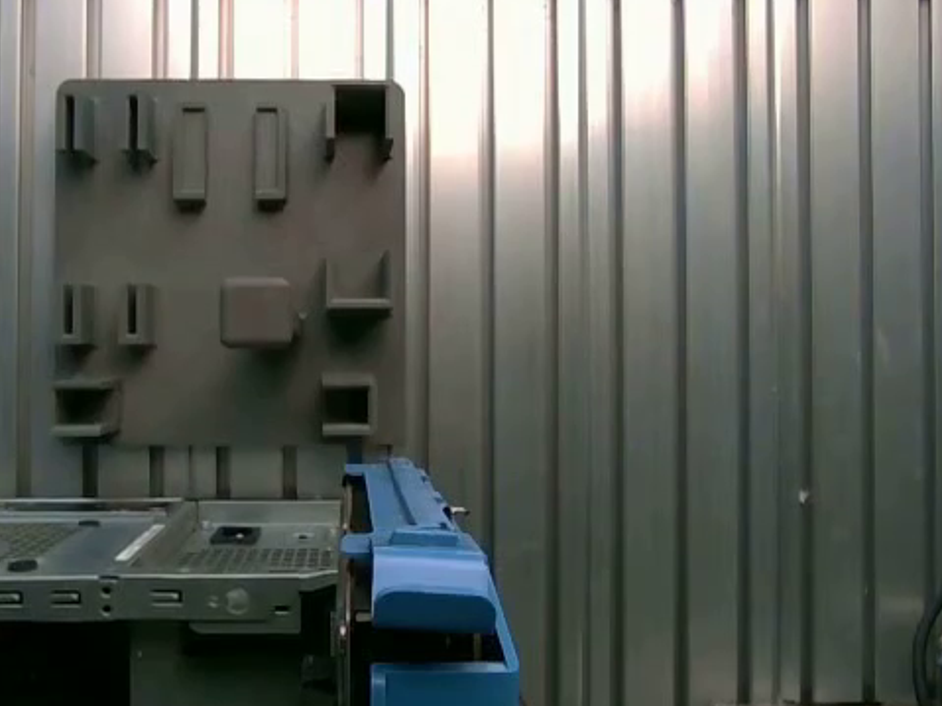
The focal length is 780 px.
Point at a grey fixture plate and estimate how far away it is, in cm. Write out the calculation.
Position in the image: (233, 211)
Edges: (230, 83), (230, 443)
Size in the image = 443 - 83 = 360 px
Actual size ~ 21.2 cm
Distance = focal length * actual size / size in the image = 780 * 21.2 / 360 = 45.9 cm
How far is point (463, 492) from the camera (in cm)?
46.9
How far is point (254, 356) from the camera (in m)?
0.459
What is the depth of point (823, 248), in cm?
47.9
